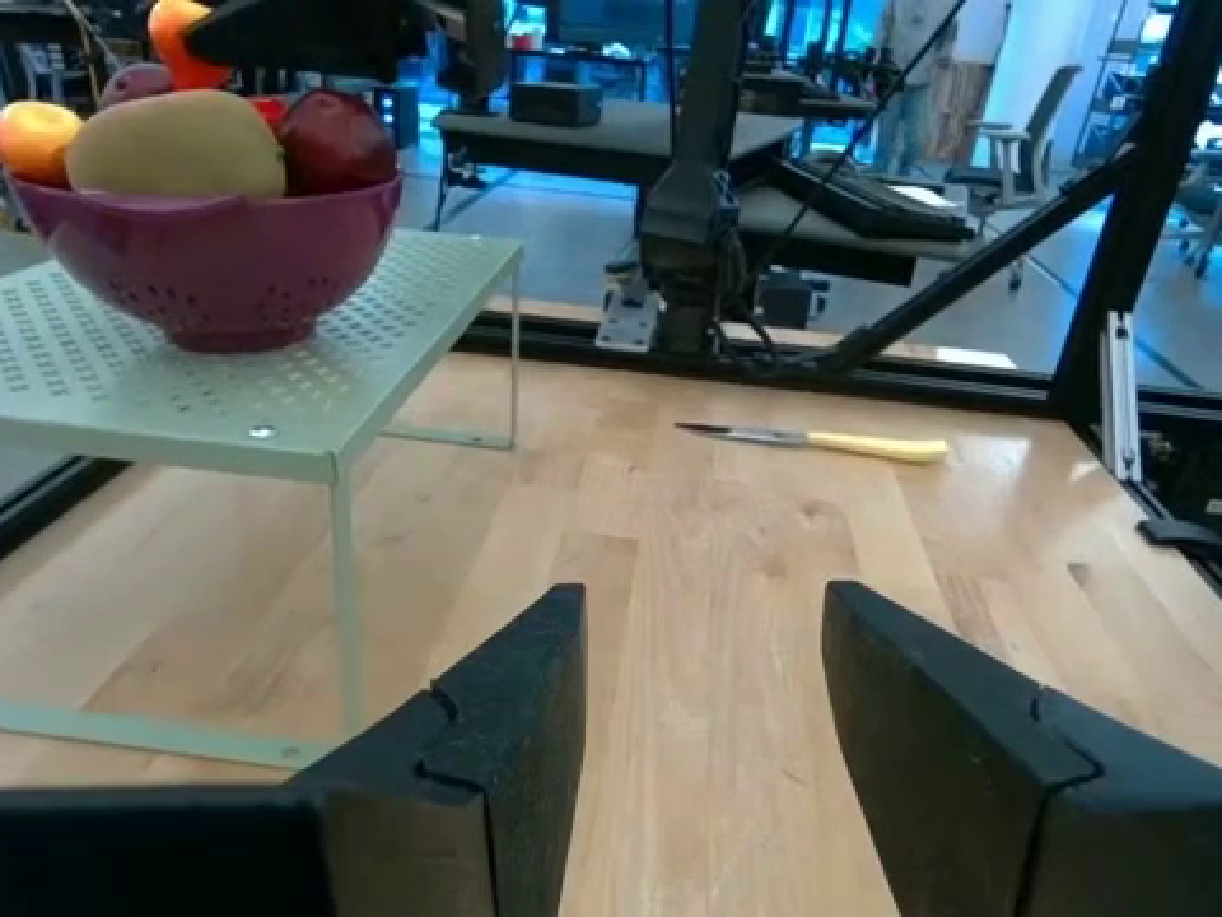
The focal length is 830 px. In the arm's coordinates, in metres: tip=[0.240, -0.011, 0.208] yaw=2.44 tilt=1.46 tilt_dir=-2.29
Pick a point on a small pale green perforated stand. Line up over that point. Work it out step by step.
Small pale green perforated stand: at (11, 365)
Where the gripper would land: below the image
Offset right in the image: about -0.249 m
Offset up in the image: about 0.217 m
Image right, in the arm's axes = (cos(yaw), sin(yaw)) = (cos(2.44), sin(2.44)) = (-0.764, 0.645)
Image up, in the arm's axes = (-sin(yaw), cos(yaw)) = (-0.645, -0.764)
Move = offset right * image right + offset up * image up = -0.249 * (-0.764, 0.645) + 0.217 * (-0.645, -0.764) = (0.050, -0.326) m
Goal = tip + move = (0.240, -0.011) + (0.050, -0.326) = (0.290, -0.337) m
Length of the move = sqrt(0.050^2 + (-0.326)^2) = 0.330 m
Lined up already (within 0.02 m)? 0.330 >= 0.02, so no
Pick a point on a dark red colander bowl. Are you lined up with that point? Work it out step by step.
Dark red colander bowl: at (225, 268)
Where the gripper would land: below the image
Offset right in the image: about -0.155 m
Offset up in the image: about 0.208 m
Image right, in the arm's axes = (cos(yaw), sin(yaw)) = (cos(2.44), sin(2.44)) = (-0.764, 0.645)
Image up, in the arm's axes = (-sin(yaw), cos(yaw)) = (-0.645, -0.764)
Move = offset right * image right + offset up * image up = -0.155 * (-0.764, 0.645) + 0.208 * (-0.645, -0.764) = (-0.016, -0.259) m
Goal = tip + move = (0.240, -0.011) + (-0.016, -0.259) = (0.224, -0.270) m
Length of the move = sqrt((-0.016)^2 + (-0.259)^2) = 0.259 m
Lined up (within 0.02 m)? 0.259 >= 0.02, so no
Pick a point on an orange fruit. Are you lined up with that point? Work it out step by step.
Orange fruit: at (34, 126)
Where the gripper would land: below the image
Offset right in the image: about -0.223 m
Offset up in the image: about 0.220 m
Image right, in the arm's axes = (cos(yaw), sin(yaw)) = (cos(2.44), sin(2.44)) = (-0.764, 0.645)
Image up, in the arm's axes = (-sin(yaw), cos(yaw)) = (-0.645, -0.764)
Move = offset right * image right + offset up * image up = -0.223 * (-0.764, 0.645) + 0.220 * (-0.645, -0.764) = (0.028, -0.312) m
Goal = tip + move = (0.240, -0.011) + (0.028, -0.312) = (0.268, -0.323) m
Length of the move = sqrt(0.028^2 + (-0.312)^2) = 0.313 m
Lined up (within 0.02 m)? 0.313 >= 0.02, so no
